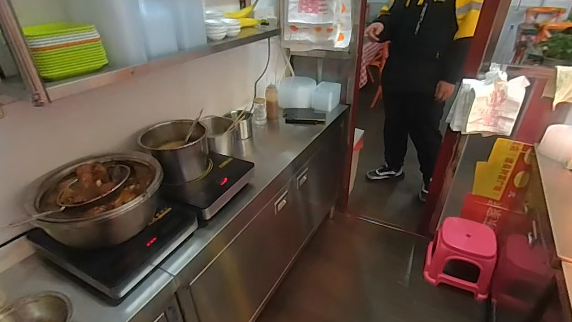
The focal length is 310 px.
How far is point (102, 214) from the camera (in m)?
0.784
